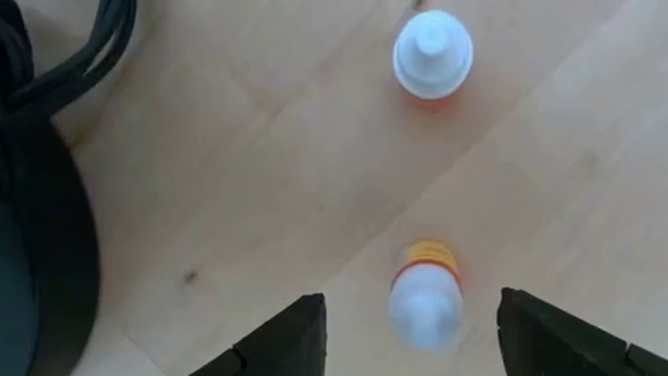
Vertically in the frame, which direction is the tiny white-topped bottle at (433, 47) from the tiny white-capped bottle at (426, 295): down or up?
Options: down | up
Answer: up
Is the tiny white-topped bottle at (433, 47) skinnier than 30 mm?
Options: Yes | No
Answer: Yes
